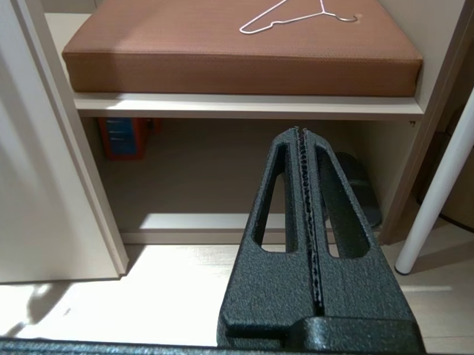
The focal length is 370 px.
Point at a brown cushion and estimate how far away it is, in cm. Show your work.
Pixel: (161, 43)
Endpoints: (74, 36), (409, 41)
Apparent size = sqrt((409 - 74)^2 + (41 - 36)^2) = 335 px
Physical size ≈ 66.3 cm
Depth = focal length * physical size / apparent size = 370 * 66.3 / 335 = 73.2 cm
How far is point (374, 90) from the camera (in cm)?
74.0
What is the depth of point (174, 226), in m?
0.938
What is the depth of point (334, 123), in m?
1.284
